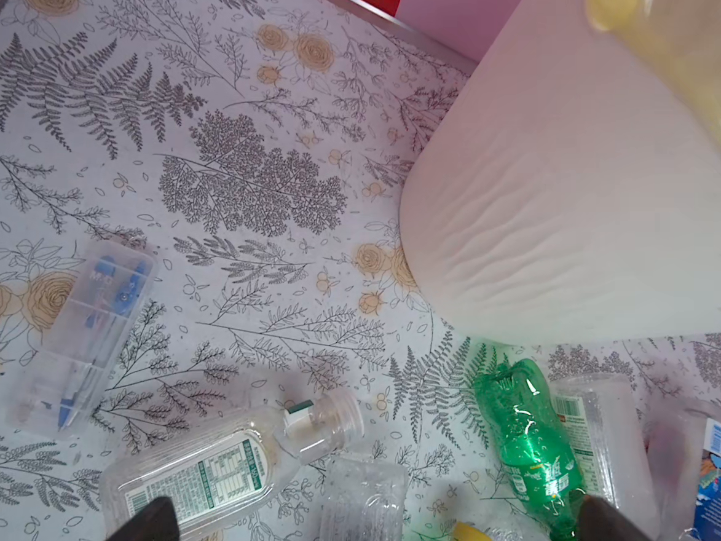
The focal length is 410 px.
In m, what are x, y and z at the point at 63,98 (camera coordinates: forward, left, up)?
(0.341, 0.231, 0.125)

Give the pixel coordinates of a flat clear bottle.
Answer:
(205, 471)

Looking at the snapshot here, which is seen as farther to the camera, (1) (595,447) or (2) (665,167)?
(1) (595,447)

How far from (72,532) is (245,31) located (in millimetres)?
401

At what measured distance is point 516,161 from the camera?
22.7cm

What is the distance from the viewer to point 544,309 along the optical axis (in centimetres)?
27.0

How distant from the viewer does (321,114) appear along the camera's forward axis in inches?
16.04

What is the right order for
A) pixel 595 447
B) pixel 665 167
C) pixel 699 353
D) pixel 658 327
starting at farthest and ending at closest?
pixel 699 353
pixel 595 447
pixel 658 327
pixel 665 167

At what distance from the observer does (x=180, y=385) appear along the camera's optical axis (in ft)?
1.030

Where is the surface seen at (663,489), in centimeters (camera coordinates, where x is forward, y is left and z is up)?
(38.3, -29.9, -20.1)

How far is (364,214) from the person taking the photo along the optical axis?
395mm

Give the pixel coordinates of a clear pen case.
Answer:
(90,331)

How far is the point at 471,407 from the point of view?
0.378 meters

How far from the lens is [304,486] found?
12.68 inches

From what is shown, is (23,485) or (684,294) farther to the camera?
(23,485)

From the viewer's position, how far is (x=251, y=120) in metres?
0.384

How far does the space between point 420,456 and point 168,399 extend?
0.208 m

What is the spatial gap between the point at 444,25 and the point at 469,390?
383 millimetres

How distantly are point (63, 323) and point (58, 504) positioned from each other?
11.0cm
